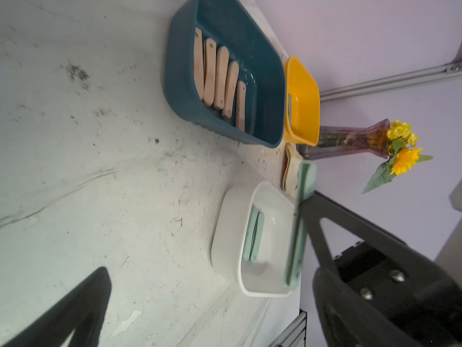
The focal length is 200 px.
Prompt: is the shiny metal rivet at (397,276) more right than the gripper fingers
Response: yes

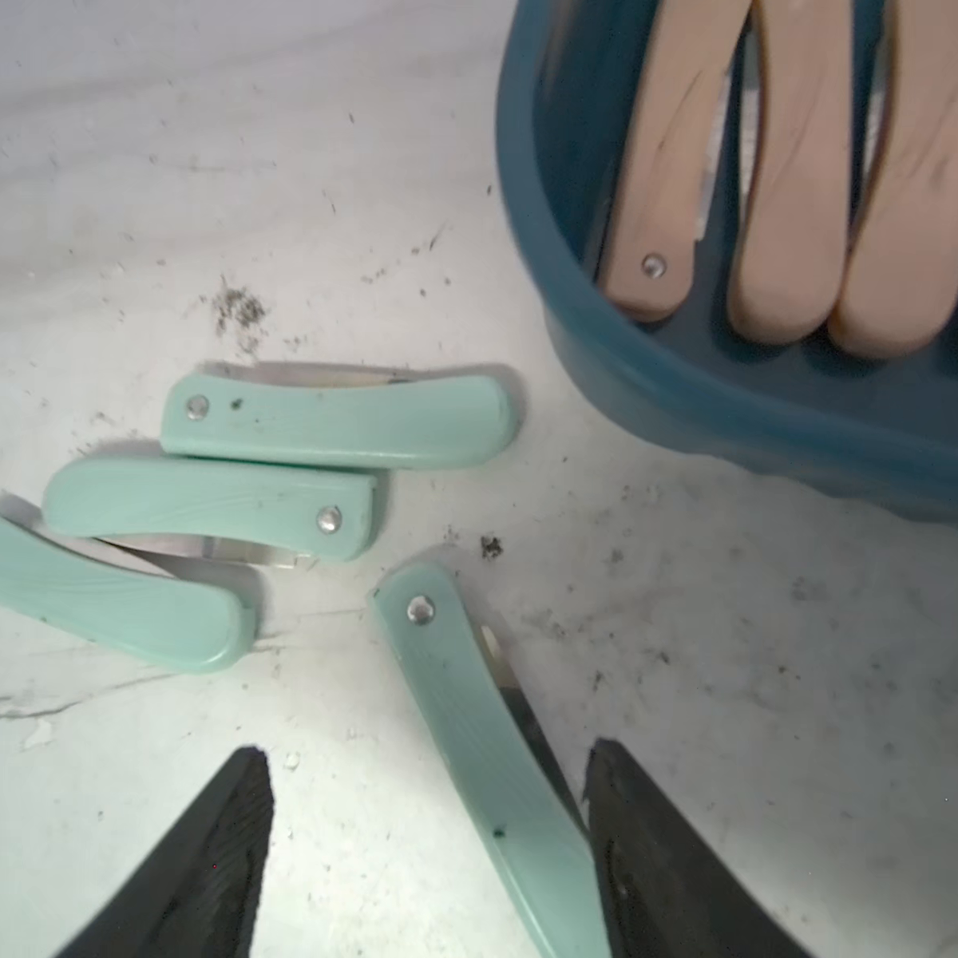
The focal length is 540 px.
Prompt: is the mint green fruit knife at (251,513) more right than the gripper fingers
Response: no

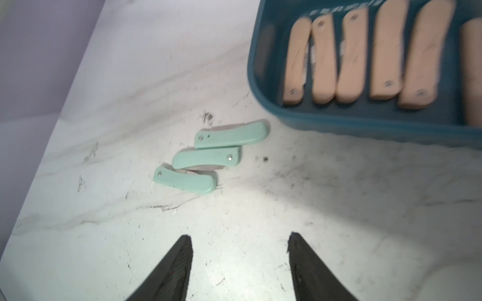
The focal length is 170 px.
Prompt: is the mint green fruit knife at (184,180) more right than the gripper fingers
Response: no

